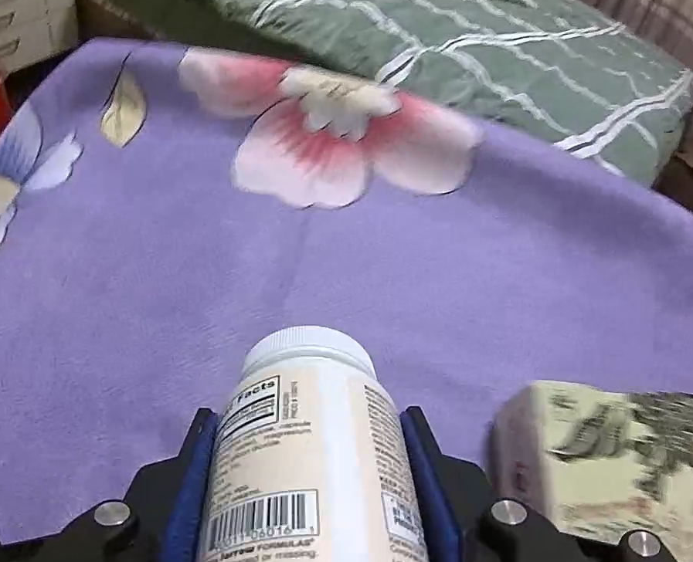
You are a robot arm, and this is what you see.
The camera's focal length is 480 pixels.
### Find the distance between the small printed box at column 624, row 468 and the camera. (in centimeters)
12.6 centimeters

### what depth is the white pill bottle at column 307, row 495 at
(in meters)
0.076 meters

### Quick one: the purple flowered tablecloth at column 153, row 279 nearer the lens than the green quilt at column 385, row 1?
Yep

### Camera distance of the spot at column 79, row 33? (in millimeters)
1383 millimeters

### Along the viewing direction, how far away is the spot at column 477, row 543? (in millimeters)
70 millimeters

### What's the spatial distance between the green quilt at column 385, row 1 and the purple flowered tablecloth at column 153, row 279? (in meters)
0.958 meters

